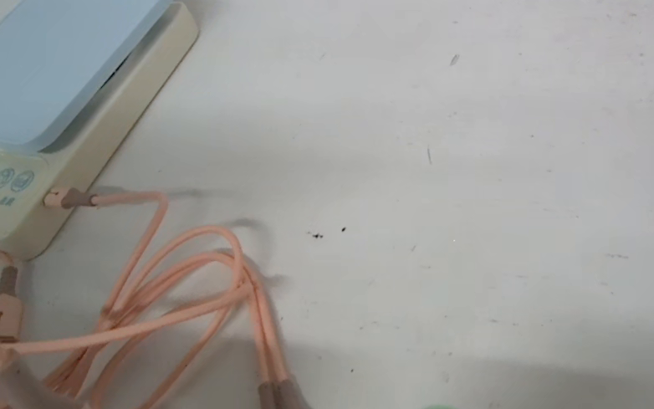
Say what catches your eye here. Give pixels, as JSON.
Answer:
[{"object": "pink cable", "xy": [158, 300]}]

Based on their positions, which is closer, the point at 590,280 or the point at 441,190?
the point at 590,280

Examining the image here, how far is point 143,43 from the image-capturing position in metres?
0.363

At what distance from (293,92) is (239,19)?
9.5cm

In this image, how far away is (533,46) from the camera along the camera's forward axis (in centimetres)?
28.0

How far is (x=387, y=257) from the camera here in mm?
239

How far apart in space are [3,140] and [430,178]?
226 mm

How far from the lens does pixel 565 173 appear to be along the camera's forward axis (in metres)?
0.230

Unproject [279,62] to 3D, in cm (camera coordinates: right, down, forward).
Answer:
(-2.5, -8.0, 34.6)

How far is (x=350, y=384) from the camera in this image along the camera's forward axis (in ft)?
0.701

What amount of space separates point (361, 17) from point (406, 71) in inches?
2.43

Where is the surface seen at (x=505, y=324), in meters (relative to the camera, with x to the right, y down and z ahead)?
(0.068, 0.042, 0.203)

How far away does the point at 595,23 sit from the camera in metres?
0.274

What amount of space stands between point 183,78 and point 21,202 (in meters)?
0.111

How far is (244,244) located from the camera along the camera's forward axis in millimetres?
273

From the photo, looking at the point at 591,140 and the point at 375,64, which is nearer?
the point at 591,140

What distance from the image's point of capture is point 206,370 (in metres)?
0.241

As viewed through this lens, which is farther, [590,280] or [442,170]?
[442,170]
